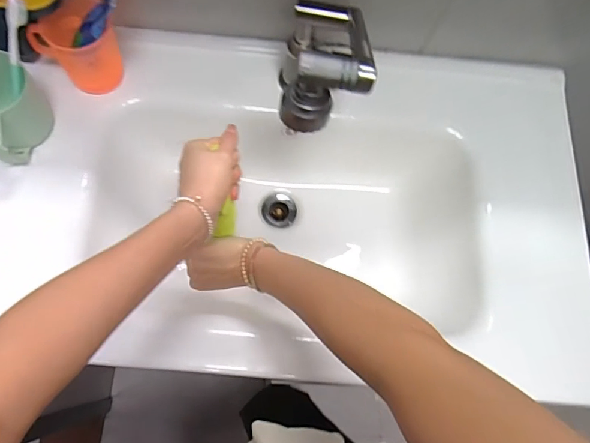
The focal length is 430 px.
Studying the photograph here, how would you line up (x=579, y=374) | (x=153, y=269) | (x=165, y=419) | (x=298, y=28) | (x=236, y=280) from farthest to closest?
(x=165, y=419) → (x=579, y=374) → (x=298, y=28) → (x=236, y=280) → (x=153, y=269)

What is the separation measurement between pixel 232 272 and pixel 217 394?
2.739 ft

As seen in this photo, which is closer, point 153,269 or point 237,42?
point 153,269

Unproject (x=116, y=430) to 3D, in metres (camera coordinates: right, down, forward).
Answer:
(-0.504, 0.587, 1.161)

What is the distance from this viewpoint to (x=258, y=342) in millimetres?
540

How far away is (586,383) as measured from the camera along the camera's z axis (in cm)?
62.4

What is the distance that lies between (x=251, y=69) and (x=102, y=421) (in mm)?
1059

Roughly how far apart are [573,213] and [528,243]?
3.03 inches

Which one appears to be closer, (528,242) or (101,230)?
(101,230)

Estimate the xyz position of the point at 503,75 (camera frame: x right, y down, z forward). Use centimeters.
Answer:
(30.5, -21.5, 67.1)

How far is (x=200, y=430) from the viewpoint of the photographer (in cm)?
116.4

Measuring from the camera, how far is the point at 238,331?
54.1 cm

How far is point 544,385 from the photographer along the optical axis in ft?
2.206

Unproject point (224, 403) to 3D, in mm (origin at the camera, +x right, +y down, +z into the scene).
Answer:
(-199, 506, 1175)

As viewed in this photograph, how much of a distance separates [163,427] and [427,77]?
109.1cm

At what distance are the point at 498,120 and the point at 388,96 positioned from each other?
0.171m

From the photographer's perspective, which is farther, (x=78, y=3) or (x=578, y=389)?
(x=578, y=389)

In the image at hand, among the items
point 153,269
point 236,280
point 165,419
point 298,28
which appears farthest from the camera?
point 165,419

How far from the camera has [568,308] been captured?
0.641 m

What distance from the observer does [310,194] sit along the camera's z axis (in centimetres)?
71.7

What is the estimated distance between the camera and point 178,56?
2.021 feet

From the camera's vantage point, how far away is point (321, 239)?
716 mm

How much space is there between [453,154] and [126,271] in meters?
0.487
